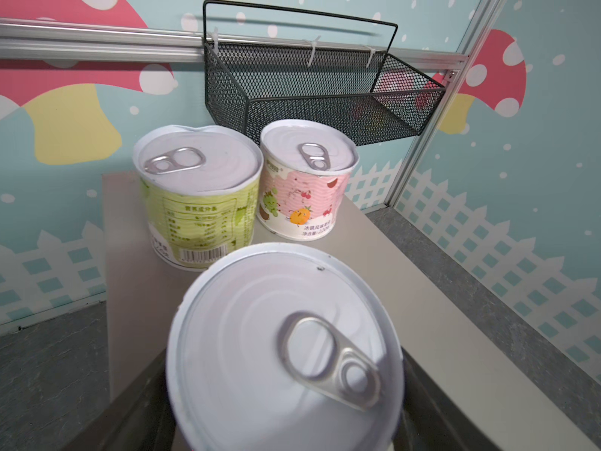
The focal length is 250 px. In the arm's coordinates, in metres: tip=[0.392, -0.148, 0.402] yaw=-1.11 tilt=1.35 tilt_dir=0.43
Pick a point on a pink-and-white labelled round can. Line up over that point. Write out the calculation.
Pink-and-white labelled round can: at (311, 155)
Where the gripper would land: (280, 363)
Gap right in the image ≈ 0.019 m
Gap up in the image ≈ 0.123 m
Image right, in the arm's axes = (cos(yaw), sin(yaw)) = (cos(-1.11), sin(-1.11)) = (0.445, -0.896)
Image up, in the arm's axes = (-sin(yaw), cos(yaw)) = (0.896, 0.445)
Move = gap right × image right + gap up × image up = 0.019 × (0.445, -0.896) + 0.123 × (0.896, 0.445) = (0.119, 0.038) m
Target = tip + move = (0.392, -0.148) + (0.119, 0.038) = (0.511, -0.110) m
Distance to move = √(0.119² + 0.038²) = 0.125 m
Lined up before moving (within 0.02 m)? 0.125 ≥ 0.02, so no
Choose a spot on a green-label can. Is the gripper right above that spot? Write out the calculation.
Green-label can: at (198, 166)
Where the gripper would land: (280, 363)
Gap right in the image ≈ -0.051 m
Gap up in the image ≈ 0.091 m
Image right, in the arm's axes = (cos(yaw), sin(yaw)) = (cos(-1.11), sin(-1.11)) = (0.445, -0.896)
Image up, in the arm's axes = (-sin(yaw), cos(yaw)) = (0.896, 0.445)
Move = gap right × image right + gap up × image up = -0.051 × (0.445, -0.896) + 0.091 × (0.896, 0.445) = (0.059, 0.086) m
Target = tip + move = (0.392, -0.148) + (0.059, 0.086) = (0.451, -0.062) m
Distance to move = √(0.059² + 0.086²) = 0.104 m
Lined up (within 0.02 m)? 0.104 ≥ 0.02, so no
